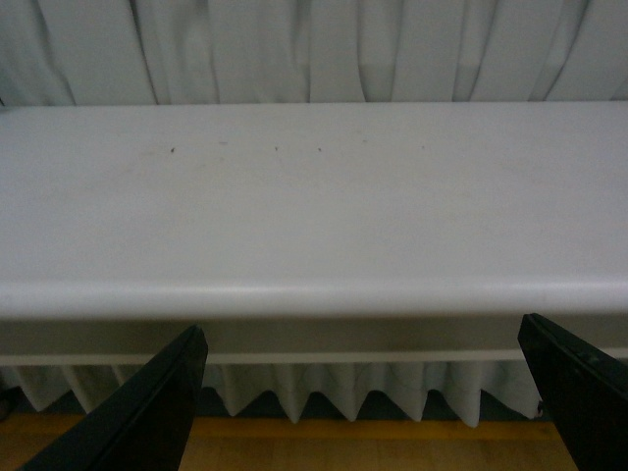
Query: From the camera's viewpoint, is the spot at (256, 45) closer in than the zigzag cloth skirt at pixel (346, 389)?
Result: Yep.
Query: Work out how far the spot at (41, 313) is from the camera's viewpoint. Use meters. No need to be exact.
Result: It's 0.26 meters away.
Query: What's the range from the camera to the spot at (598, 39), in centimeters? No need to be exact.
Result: Roughly 52 centimeters.
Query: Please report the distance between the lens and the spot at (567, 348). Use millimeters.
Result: Close to 82 millimeters.
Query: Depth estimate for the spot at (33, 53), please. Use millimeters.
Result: The depth is 529 millimeters.
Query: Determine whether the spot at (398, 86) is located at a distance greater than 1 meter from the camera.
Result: Nope.
